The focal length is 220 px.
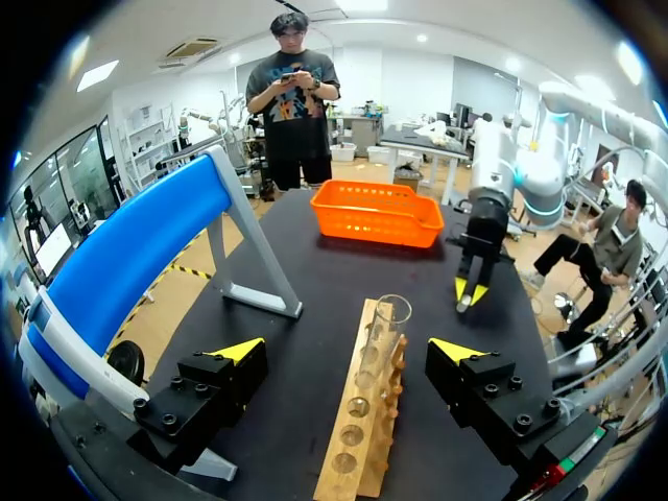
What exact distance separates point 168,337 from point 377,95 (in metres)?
5.281

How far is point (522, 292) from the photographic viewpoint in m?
0.381

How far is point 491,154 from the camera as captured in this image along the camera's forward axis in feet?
1.061

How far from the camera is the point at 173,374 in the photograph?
0.250 metres

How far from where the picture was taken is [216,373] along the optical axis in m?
0.058

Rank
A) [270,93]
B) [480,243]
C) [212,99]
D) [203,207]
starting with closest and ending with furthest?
[203,207]
[480,243]
[270,93]
[212,99]

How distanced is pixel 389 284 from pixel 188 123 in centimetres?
289.4

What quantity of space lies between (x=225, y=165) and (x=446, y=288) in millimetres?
417

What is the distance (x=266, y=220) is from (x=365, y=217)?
29.0cm

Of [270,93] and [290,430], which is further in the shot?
[270,93]

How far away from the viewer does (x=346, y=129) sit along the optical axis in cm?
343.9

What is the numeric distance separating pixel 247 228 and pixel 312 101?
0.905m

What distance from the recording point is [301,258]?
465 mm

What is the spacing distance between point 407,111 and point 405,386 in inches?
204.85

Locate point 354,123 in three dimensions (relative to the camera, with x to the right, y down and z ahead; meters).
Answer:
(0.164, -2.331, 3.232)

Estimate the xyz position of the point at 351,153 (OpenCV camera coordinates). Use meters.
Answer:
(0.107, -1.751, 3.315)

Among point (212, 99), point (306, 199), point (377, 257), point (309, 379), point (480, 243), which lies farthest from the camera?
point (212, 99)

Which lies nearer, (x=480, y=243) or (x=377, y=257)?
(x=480, y=243)

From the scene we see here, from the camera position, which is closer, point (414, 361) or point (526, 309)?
point (414, 361)

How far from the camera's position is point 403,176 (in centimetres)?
216.9

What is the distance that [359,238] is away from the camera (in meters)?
0.509

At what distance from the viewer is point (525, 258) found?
1638 millimetres

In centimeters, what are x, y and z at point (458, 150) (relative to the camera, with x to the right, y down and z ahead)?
(89.0, -86.4, 141.0)
